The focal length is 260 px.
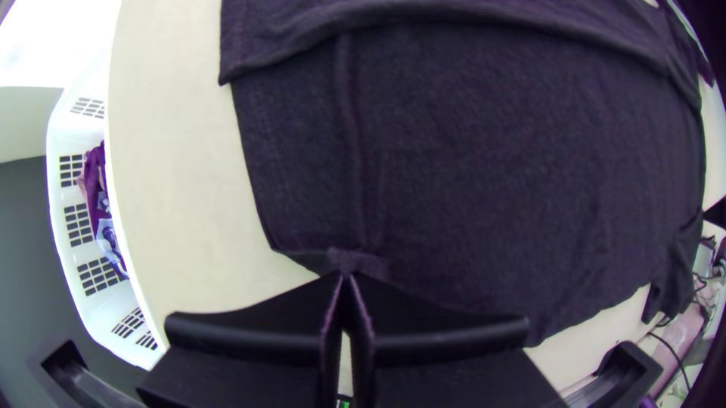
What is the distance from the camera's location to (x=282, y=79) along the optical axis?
17.1cm

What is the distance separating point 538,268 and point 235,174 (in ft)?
0.862

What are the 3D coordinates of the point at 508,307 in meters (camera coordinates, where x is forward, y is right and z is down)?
(0.180, 0.140, 0.085)

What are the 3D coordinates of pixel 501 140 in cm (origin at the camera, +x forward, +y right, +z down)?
(15.7, 11.1, -4.9)

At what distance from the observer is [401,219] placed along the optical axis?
0.593ft

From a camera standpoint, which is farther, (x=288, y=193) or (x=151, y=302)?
(x=151, y=302)

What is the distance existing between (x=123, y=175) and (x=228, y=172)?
0.166 meters

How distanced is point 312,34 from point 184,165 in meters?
0.158

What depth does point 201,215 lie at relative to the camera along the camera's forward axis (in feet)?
0.688

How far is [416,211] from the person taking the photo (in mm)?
178

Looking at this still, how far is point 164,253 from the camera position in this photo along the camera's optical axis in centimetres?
22.9

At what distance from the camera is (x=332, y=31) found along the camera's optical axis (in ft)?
0.489

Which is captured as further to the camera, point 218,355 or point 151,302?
point 151,302

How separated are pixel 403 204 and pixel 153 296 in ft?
1.022

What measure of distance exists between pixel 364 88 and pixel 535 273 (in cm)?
19.9

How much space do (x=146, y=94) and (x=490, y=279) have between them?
373 mm

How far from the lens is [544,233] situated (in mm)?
164

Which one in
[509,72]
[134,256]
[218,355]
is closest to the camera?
[218,355]

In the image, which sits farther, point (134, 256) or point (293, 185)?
point (134, 256)

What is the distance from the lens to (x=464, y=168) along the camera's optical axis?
0.546ft

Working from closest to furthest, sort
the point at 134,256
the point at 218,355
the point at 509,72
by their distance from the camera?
1. the point at 218,355
2. the point at 509,72
3. the point at 134,256

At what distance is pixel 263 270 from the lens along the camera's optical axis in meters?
0.209

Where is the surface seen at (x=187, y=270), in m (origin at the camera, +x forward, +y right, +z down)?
(0.226, -0.159, 0.062)
